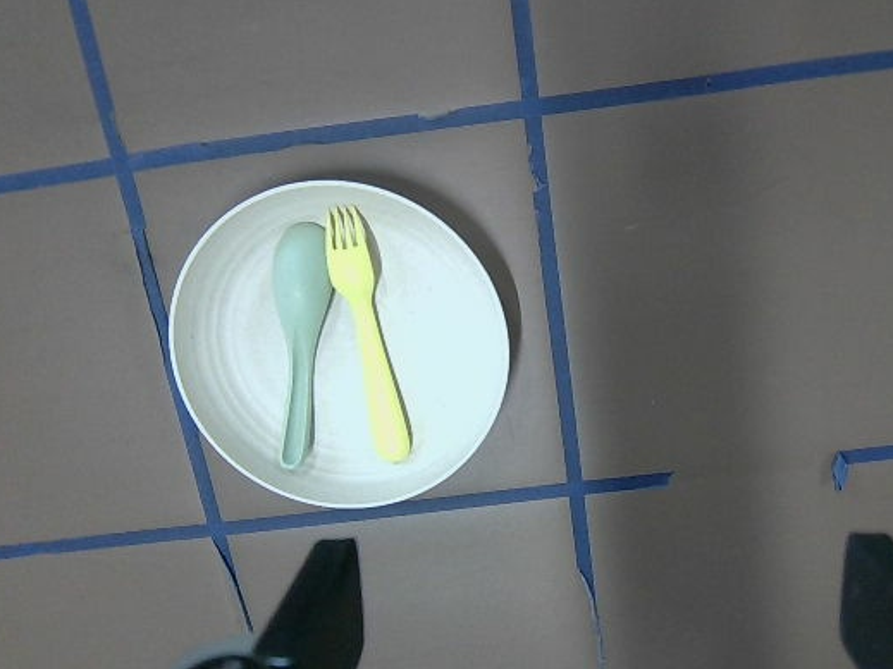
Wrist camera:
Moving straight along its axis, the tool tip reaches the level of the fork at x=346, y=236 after 31.3 cm.
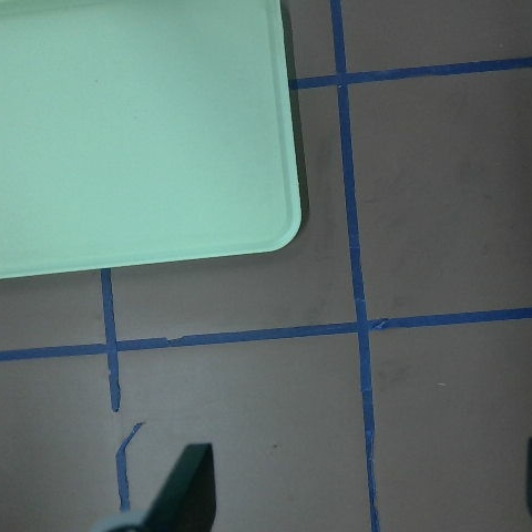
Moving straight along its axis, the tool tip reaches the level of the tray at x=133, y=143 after 34.5 cm.
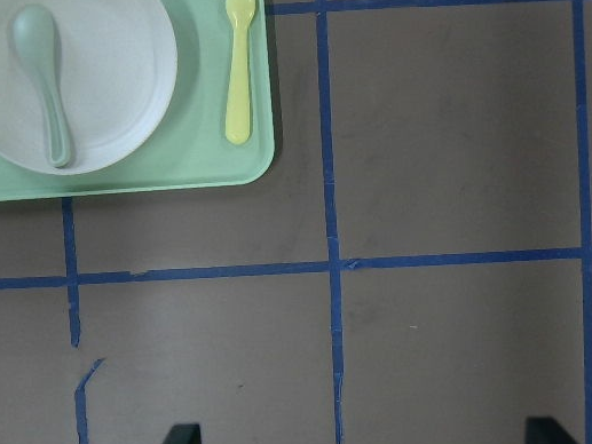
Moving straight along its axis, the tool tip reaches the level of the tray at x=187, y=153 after 33.6 cm.
